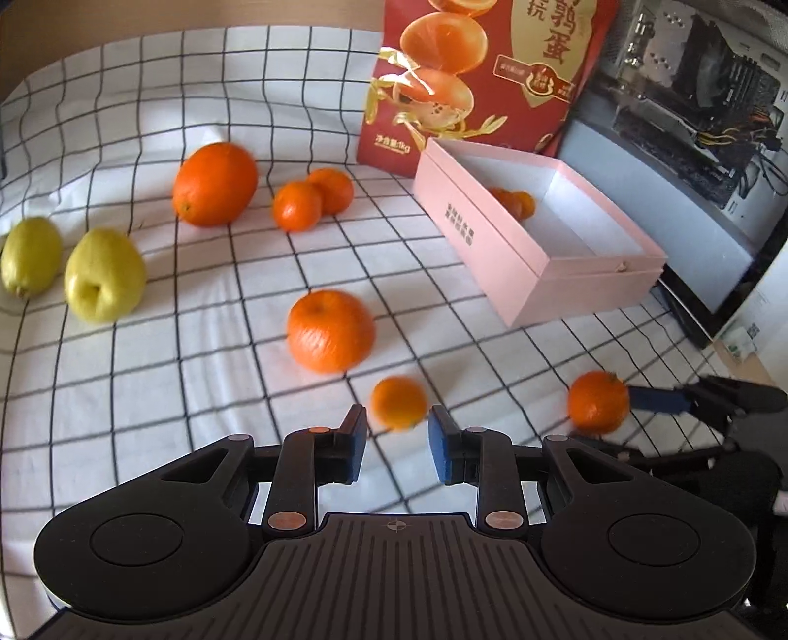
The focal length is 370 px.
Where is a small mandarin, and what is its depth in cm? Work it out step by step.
Position in the image: (399, 402)
Edges: (369, 403), (428, 403)
Size in the image = 428 − 369 = 59 px
Physical size ≈ 3.1 cm
Distance from the camera = focal length × physical size ÷ size in the image = 370 × 3.1 ÷ 59 = 19.4 cm
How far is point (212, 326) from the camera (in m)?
0.216
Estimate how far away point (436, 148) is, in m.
0.326
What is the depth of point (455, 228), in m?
0.312
